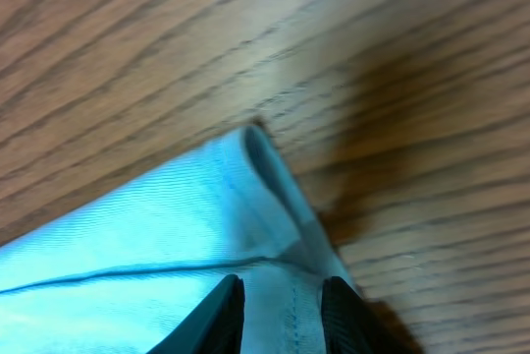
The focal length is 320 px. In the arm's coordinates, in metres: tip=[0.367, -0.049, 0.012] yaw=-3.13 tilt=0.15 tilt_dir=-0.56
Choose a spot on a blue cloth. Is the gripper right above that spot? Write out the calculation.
Blue cloth: at (91, 286)
Going straight down, the gripper lands at: (287, 260)
Offset right in the picture ≈ -0.080 m
Offset up in the picture ≈ -0.022 m
Picture right, in the arm's axes = (cos(yaw), sin(yaw)) = (cos(-3.13), sin(-3.13)) = (-1.000, -0.012)
Picture up, in the arm's axes = (-sin(yaw), cos(yaw)) = (0.012, -1.000)
Move = offset right × picture right + offset up × picture up = -0.080 × (-1.000, -0.012) + (-0.022) × (0.012, -1.000) = (0.080, 0.023) m
Goal = tip + move = (0.367, -0.049) + (0.080, 0.023) = (0.447, -0.026) m
Distance to move = √(0.080² + 0.023²) = 0.083 m
Lined up (within 0.02 m)? 0.083 ≥ 0.02, so no
